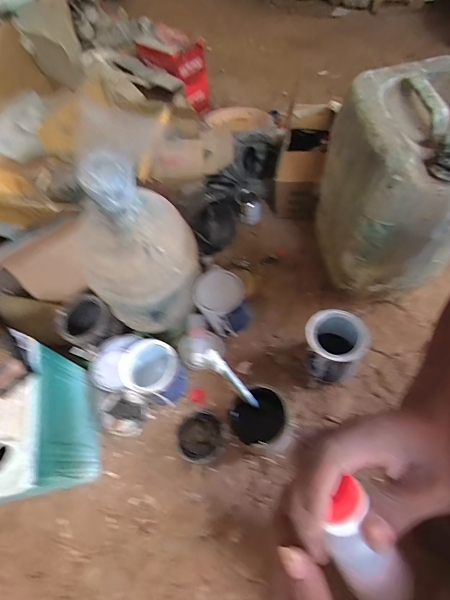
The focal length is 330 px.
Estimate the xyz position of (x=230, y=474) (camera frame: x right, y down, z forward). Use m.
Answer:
(0.012, 0.354, 0.663)

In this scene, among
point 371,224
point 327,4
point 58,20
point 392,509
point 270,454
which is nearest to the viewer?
point 392,509

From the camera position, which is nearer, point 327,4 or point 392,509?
point 392,509

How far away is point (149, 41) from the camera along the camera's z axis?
119.9 cm

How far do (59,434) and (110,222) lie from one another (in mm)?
373

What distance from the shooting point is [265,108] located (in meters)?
1.471

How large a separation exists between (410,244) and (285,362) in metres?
0.360

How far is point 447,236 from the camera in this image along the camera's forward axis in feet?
1.854

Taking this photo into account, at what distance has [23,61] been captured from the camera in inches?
43.56

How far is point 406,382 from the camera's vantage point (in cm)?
71.0

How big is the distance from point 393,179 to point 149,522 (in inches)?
29.18

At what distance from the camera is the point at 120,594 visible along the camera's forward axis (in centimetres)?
59.2

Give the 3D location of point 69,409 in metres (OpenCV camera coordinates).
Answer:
(-0.296, 0.209, 0.623)

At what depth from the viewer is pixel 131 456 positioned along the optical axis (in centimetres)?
70.0

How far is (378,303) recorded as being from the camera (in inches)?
31.86

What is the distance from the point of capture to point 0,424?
509mm

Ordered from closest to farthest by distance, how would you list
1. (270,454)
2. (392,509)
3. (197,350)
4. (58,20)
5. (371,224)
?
(392,509)
(371,224)
(270,454)
(197,350)
(58,20)

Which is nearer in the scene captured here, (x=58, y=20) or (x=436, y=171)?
(x=436, y=171)

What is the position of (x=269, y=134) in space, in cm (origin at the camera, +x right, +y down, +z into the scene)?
(15.7, -58.2, 115.9)

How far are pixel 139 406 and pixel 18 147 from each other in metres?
0.875

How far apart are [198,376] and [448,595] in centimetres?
58.3

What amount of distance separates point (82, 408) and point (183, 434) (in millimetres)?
215

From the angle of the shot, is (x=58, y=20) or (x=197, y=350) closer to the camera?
(x=197, y=350)
